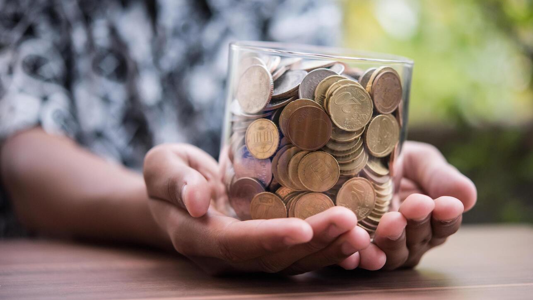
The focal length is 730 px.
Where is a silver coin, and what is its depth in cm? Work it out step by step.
Location: (313, 82)
Endpoints: (299, 95), (328, 68)
Size in the image = sqrt((328 - 299)^2 + (95 - 68)^2) = 40 px
Physical size ≈ 1.8 cm
Depth = focal length * physical size / size in the image = 730 * 1.8 / 40 = 32.9 cm
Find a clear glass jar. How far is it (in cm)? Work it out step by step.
Location: (312, 129)
Endpoints: (221, 153), (406, 106)
Size in the image = sqrt((406 - 221)^2 + (153 - 106)^2) = 191 px
Physical size ≈ 9.0 cm
Depth = focal length * physical size / size in the image = 730 * 9.0 / 191 = 34.4 cm
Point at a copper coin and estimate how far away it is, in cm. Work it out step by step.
Location: (254, 89)
Endpoints: (249, 113), (259, 66)
Size in the image = sqrt((259 - 249)^2 + (113 - 66)^2) = 48 px
Physical size ≈ 2.4 cm
Depth = focal length * physical size / size in the image = 730 * 2.4 / 48 = 36.5 cm
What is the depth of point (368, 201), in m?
0.351
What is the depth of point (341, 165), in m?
0.342
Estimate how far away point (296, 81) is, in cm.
34.1
